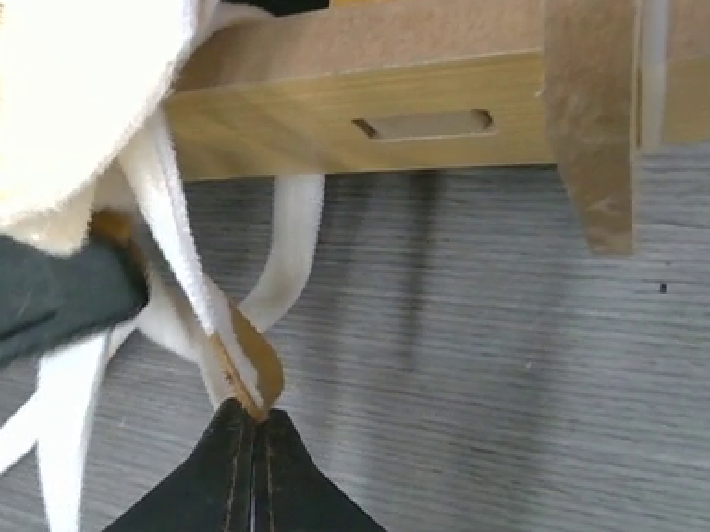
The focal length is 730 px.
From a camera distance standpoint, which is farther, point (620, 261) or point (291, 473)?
point (620, 261)

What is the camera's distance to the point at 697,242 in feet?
0.57

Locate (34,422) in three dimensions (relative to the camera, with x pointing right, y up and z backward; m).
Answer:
(-0.108, -0.052, -0.229)

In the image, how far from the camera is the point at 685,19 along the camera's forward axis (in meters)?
0.09

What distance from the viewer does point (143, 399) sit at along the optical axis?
22.1cm

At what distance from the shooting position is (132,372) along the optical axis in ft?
0.73

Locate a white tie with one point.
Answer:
(176,233)

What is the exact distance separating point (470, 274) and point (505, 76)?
9.8 cm

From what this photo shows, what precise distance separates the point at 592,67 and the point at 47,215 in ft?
0.23

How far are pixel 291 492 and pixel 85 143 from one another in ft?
0.17

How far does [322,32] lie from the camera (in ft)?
0.33

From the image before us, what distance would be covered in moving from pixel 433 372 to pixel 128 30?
0.13m

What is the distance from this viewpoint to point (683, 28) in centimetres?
9.2

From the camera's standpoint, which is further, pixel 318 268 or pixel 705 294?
pixel 318 268

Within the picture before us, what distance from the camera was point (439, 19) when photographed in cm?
9.4

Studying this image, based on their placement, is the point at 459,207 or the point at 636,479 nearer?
the point at 636,479

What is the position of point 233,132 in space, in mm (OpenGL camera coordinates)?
(-21, 22, -123)

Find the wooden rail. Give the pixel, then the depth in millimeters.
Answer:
(413, 95), 105 millimeters

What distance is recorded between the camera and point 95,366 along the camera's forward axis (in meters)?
0.12
